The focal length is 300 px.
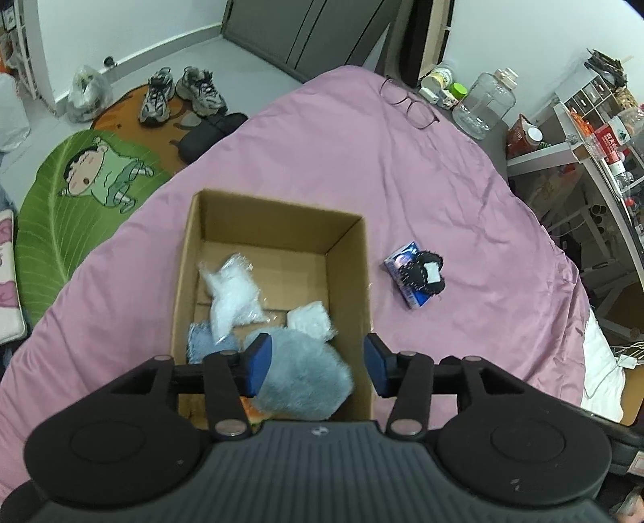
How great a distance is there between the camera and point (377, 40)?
907 millimetres

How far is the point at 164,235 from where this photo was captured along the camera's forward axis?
0.960 ft

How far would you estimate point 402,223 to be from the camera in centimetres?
42.1

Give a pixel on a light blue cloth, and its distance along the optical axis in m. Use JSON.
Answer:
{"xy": [203, 342], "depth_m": 0.246}

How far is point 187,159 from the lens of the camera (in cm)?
84.7

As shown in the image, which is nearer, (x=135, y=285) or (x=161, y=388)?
(x=161, y=388)

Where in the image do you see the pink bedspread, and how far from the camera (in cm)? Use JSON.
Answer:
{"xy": [342, 153], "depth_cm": 43.2}

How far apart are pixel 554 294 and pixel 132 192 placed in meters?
1.16

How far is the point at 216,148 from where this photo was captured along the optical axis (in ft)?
1.19

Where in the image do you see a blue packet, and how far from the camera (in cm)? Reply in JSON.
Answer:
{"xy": [403, 261], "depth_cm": 36.4}

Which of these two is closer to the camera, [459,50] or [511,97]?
[511,97]

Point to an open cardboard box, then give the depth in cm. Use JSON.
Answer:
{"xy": [350, 273], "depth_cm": 28.9}

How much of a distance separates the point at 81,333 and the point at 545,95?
4.344 feet

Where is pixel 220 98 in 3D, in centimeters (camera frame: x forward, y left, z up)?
(91.4, 35.2, 61.0)

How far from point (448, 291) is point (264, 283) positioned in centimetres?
26.4

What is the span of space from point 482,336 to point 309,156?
1.215ft

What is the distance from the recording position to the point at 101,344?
0.753 ft

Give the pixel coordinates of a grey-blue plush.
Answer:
(306, 374)

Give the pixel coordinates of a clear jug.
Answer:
[483, 104]

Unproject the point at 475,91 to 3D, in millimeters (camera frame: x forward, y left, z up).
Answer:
(616, -418, 471)

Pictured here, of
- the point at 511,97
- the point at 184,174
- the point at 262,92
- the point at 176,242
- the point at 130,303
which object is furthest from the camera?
the point at 262,92

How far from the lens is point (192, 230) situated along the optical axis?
0.23 meters

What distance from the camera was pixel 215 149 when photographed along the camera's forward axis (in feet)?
1.18
